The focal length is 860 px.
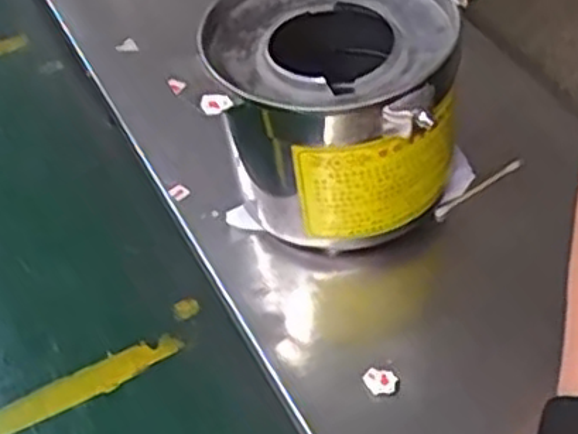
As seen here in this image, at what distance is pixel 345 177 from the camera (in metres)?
0.460

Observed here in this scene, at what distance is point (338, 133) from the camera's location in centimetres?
43.8

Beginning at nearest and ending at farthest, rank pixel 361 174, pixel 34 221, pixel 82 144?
pixel 361 174, pixel 34 221, pixel 82 144

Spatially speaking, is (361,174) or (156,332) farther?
(156,332)

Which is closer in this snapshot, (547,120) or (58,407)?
(58,407)

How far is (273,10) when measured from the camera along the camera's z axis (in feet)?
1.705

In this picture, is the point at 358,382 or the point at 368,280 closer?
the point at 358,382

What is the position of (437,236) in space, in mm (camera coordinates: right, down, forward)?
(92, 12, 532)

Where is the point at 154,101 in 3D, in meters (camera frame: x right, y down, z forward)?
(-0.262, -0.226, 1.729)

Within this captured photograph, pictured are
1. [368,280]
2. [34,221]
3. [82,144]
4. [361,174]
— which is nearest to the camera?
[361,174]

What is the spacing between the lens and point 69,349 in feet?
1.688

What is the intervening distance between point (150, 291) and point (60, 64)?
0.253m

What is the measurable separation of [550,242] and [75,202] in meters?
0.317

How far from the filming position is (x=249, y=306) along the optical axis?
1.612 feet

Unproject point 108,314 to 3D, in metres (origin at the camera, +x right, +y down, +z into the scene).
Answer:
(-0.109, 0.059, 0.526)

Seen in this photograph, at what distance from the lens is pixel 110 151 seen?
65.1 centimetres

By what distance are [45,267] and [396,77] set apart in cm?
25.4

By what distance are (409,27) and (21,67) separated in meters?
0.353

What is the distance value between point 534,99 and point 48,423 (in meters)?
0.354

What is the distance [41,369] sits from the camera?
1.669 ft

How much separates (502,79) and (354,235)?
15.0 centimetres

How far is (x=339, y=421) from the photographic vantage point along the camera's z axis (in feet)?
1.453

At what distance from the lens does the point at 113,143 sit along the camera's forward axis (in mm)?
658
